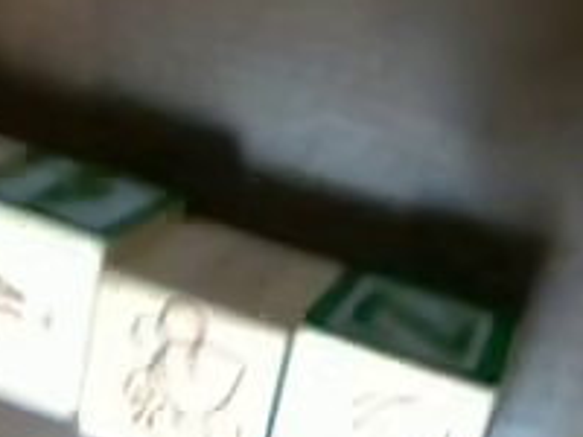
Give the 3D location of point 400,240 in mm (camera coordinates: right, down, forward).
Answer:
(19, 4, 156)

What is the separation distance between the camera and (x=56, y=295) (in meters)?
0.143

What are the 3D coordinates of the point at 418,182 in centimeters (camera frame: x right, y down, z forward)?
(2.1, -0.6, 15.3)

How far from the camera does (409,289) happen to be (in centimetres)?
15.3

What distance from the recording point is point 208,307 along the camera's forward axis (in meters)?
0.137

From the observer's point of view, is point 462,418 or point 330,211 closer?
point 462,418

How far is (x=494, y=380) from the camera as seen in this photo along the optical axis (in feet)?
0.426

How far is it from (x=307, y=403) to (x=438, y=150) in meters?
0.045

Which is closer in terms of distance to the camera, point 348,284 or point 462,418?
point 462,418

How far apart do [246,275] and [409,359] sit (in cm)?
3.2

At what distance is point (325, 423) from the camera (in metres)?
0.135

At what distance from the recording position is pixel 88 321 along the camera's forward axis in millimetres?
143

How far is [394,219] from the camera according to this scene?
0.510ft

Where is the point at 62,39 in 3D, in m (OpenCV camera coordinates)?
(-0.039, -0.031, 0.168)

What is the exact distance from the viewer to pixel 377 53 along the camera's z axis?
0.150 m

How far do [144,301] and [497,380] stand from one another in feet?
0.170

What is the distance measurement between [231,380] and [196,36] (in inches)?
2.28

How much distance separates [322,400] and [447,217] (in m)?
0.038

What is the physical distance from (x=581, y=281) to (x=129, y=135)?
0.081 metres

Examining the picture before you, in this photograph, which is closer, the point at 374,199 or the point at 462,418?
the point at 462,418

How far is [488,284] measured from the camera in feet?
0.502
